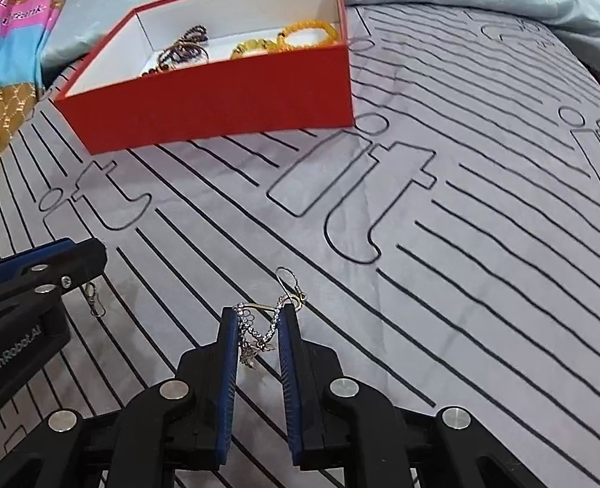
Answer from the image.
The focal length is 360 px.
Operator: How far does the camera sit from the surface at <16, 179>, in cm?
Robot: I'd estimate 28.0 cm.
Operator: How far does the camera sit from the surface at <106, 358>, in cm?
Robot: I'd estimate 18.2 cm.
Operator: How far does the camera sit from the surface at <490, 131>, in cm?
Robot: I'd estimate 22.7 cm.
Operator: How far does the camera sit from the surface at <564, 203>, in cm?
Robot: I'd estimate 18.8 cm.
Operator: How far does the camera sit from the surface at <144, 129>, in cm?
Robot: I'd estimate 25.3 cm.
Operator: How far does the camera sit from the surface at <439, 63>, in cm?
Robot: I'd estimate 27.4 cm.
